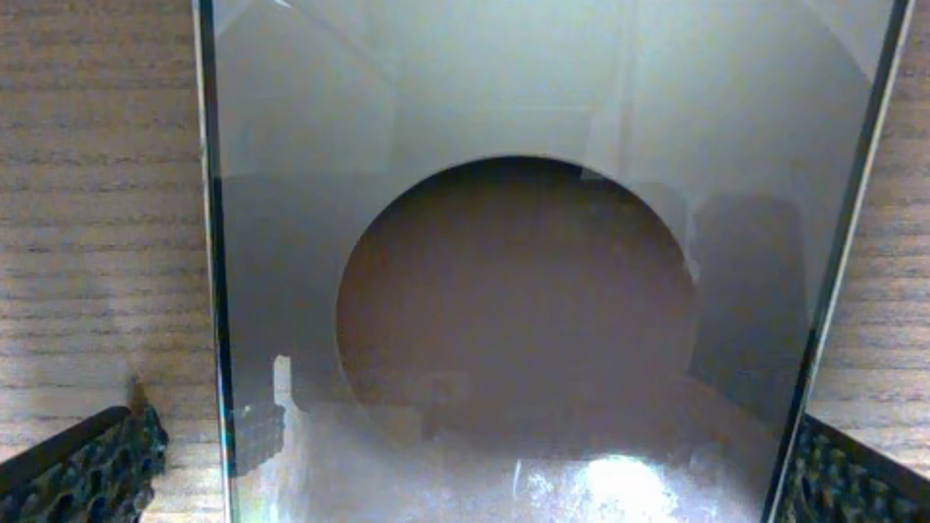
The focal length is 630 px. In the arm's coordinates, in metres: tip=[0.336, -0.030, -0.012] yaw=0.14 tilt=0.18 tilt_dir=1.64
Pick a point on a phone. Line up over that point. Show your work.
Phone: pixel (547, 78)
Where the gripper would land: (453, 445)
Error right in the image: about 0.012 m
Error up in the image: about 0.054 m
Image right, in the arm's axes = (cos(yaw), sin(yaw)) = (cos(0.14), sin(0.14)) = (0.990, 0.140)
Image up, in the arm's axes = (-sin(yaw), cos(yaw)) = (-0.140, 0.990)
Move = error right * image right + error up * image up = 0.012 * (0.990, 0.140) + 0.054 * (-0.140, 0.990) = (0.004, 0.055) m
Target = tip + move = (0.336, -0.030) + (0.004, 0.055) = (0.340, 0.025) m
Distance to move = sqrt(0.004^2 + 0.055^2) = 0.055 m
Lined up before the move (within 0.02 m)? 0.055 >= 0.02, so no
